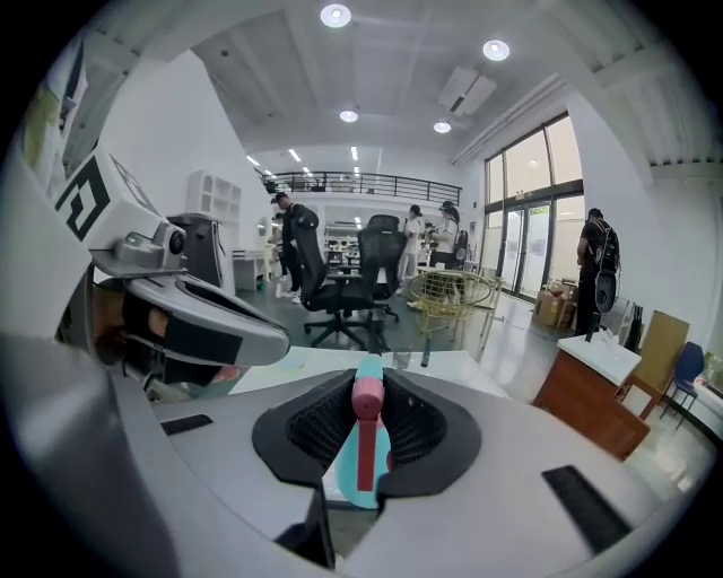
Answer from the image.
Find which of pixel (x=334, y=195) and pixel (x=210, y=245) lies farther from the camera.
Pixel (x=334, y=195).
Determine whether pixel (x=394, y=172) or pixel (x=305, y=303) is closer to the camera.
Pixel (x=305, y=303).
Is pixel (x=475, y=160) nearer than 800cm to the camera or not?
Yes.
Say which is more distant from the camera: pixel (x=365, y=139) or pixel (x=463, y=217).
Pixel (x=463, y=217).
